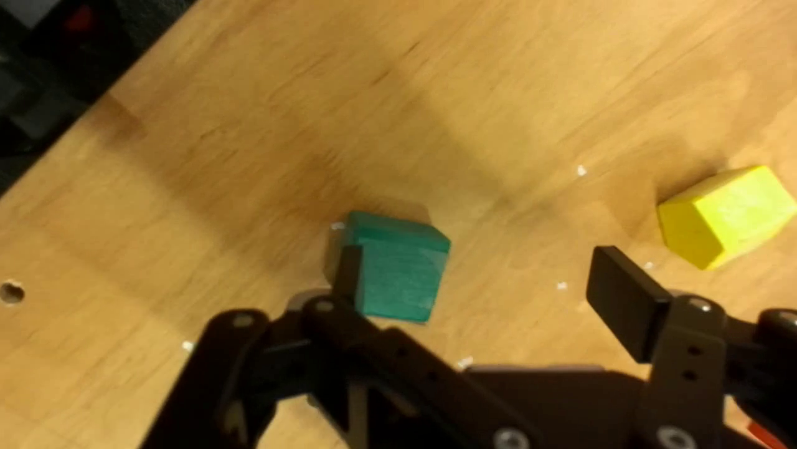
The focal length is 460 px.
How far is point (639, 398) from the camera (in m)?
0.084
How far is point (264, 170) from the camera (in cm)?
18.8
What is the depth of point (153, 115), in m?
0.175
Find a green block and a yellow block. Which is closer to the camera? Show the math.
Green block: pixel (405, 247), depth ~ 17.7 cm
Yellow block: pixel (731, 211), depth ~ 20.6 cm
Depths: 17.7 < 20.6
Closer: green block
